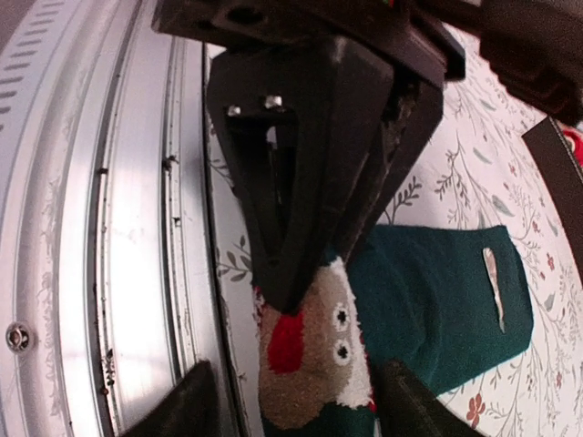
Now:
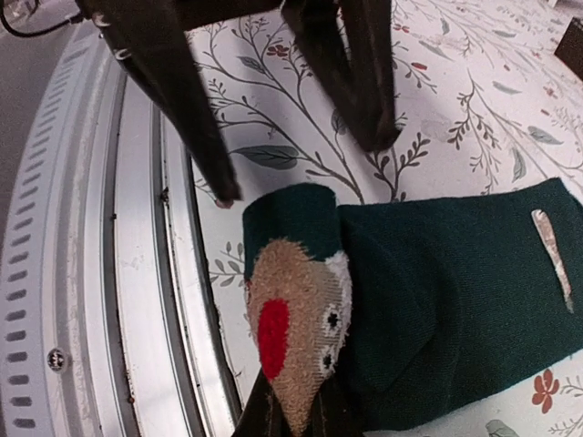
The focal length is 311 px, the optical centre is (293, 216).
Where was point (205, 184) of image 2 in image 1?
[224, 166]
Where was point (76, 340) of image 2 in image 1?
[47, 317]
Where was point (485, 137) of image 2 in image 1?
[461, 196]
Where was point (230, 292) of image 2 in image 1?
[240, 289]
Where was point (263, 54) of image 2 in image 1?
hidden
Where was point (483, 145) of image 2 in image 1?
[458, 202]
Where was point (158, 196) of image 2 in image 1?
[167, 164]
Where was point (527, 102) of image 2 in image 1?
[495, 173]
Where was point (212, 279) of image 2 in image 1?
[222, 271]
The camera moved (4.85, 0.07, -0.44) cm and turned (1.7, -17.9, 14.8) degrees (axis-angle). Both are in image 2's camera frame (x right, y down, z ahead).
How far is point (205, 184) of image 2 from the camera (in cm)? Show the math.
Match in image 1: (224, 166)
Lens distortion: small
Corrected for the turn = (224, 166) rotated by (-1.7, 17.9, -14.8) degrees = (312, 183)
Disparity in x = 312 - 205 = 107 px
Pixels from centre = 312 - 293 = 19 px
Depth = (focal length × move right - pixels from centre × move ahead) / disparity = (311 × 4.85 - 19 × (-0.44)) / 107 = (1508.35 - (-8.36)) / 107 = 1516.71 / 107 = 14.2 cm
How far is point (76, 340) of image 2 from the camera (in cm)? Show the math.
Match in image 1: (47, 317)
Lens distortion: too large to triangulate
Estimated depth ≈ 10.6 cm
